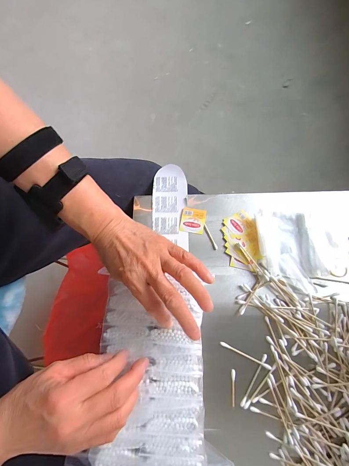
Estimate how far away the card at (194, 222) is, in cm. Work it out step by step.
Endpoints: (194, 208), (191, 233)
Actual size ≈ 4.2 cm
Apparent size = √((194 - 191)² + (233 - 208)²) = 25 px
Focal length ≈ 250 px
Distance from the camera = focal length × actual size / apparent size = 250 × 4.2 / 25 = 42.0 cm
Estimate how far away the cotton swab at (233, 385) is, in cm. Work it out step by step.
Endpoints: (233, 368), (233, 407)
Actual size ≈ 5.2 cm
Apparent size = 407 - 368 = 39 px
Distance from the camera = focal length × actual size / apparent size = 250 × 5.2 / 39 = 33.3 cm
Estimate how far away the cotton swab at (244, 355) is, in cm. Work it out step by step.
Endpoints: (220, 342), (271, 368)
Actual size ≈ 8.2 cm
Apparent size = √((271 - 220)² + (368 - 342)²) = 57 px
Distance from the camera = focal length × actual size / apparent size = 250 × 8.2 / 57 = 36.0 cm
